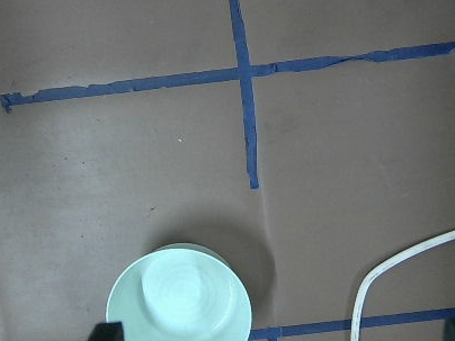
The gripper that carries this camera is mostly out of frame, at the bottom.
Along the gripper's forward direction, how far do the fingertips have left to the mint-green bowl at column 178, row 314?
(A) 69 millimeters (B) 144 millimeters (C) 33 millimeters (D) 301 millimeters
D
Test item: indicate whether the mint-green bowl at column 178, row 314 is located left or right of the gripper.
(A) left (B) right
A
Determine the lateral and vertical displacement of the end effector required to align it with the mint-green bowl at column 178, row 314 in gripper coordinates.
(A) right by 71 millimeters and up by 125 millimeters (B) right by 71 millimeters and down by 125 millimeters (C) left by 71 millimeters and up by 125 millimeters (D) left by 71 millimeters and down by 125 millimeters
D
